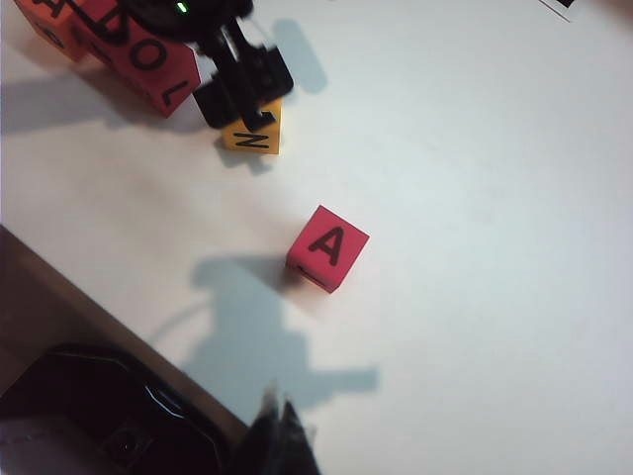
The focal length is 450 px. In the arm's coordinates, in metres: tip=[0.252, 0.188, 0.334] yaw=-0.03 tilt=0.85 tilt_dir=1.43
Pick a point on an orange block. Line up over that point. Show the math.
Orange block: pixel (49, 17)
Spot straight below the gripper: (268, 380)
Error right in the picture ≈ -0.204 m
Error up in the picture ≈ 0.296 m
Picture right, in the arm's axes = (cos(yaw), sin(yaw)) = (cos(-0.03), sin(-0.03)) = (1.000, -0.030)
Picture up, in the arm's axes = (-sin(yaw), cos(yaw)) = (0.030, 1.000)
Move = error right × picture right + error up × picture up = -0.204 × (1.000, -0.030) + 0.296 × (0.030, 1.000) = (-0.195, 0.302) m
New position = tip + move = (0.252, 0.188) + (-0.195, 0.302) = (0.057, 0.490) m
Length of the move = √((-0.195)² + 0.302²) = 0.359 m
Lined up before moving (within 0.02 m)? 0.359 ≥ 0.02, so no
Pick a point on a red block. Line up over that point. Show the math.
Red block: pixel (159, 68)
Spot straight below the gripper: (268, 380)
Error right in the picture ≈ -0.108 m
Error up in the picture ≈ 0.256 m
Picture right, in the arm's axes = (cos(yaw), sin(yaw)) = (cos(-0.03), sin(-0.03)) = (1.000, -0.030)
Picture up, in the arm's axes = (-sin(yaw), cos(yaw)) = (0.030, 1.000)
Move = error right × picture right + error up × picture up = -0.108 × (1.000, -0.030) + 0.256 × (0.030, 1.000) = (-0.100, 0.259) m
New position = tip + move = (0.252, 0.188) + (-0.100, 0.259) = (0.152, 0.447) m
Length of the move = √((-0.100)² + 0.259²) = 0.278 m
Lined up before moving (within 0.02 m)? 0.278 ≥ 0.02, so no
